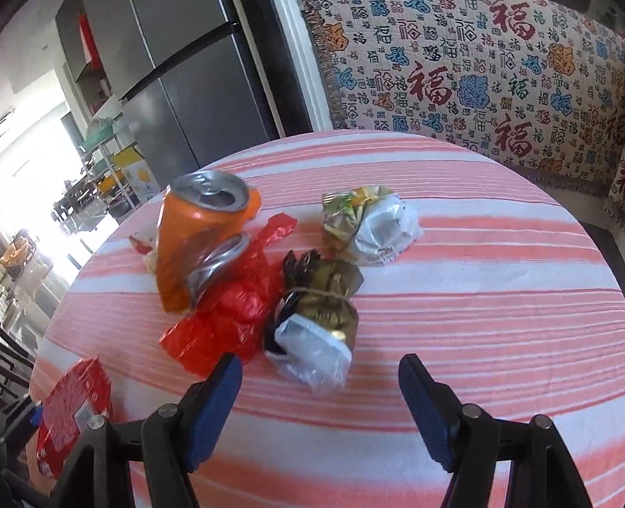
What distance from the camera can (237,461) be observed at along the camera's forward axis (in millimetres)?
108

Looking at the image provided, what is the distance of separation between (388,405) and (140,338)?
196 mm

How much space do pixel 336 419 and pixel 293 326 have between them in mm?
54

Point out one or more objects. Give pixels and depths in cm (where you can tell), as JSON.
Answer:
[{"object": "patterned throw", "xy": [499, 76]}, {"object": "green-and-white wrapper", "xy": [368, 230], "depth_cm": 15.7}, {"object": "dented orange can", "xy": [188, 248], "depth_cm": 14.0}, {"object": "grey fridge", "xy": [184, 68]}]

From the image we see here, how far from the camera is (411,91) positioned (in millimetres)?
631

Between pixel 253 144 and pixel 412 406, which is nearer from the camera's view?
pixel 412 406

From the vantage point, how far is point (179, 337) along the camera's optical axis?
14.1cm

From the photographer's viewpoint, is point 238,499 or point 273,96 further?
point 273,96

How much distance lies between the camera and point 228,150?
103.0cm

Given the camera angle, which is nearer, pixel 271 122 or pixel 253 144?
pixel 271 122

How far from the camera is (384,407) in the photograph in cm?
11.7

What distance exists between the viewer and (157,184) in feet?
4.737

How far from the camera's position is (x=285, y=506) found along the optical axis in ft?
0.286

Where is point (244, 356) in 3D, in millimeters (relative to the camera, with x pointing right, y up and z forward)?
(-40, -59, 145)

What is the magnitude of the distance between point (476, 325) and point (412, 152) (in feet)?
0.797

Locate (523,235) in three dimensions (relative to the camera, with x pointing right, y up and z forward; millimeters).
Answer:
(174, 21, 174)

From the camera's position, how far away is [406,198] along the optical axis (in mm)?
237

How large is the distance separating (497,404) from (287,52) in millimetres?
862
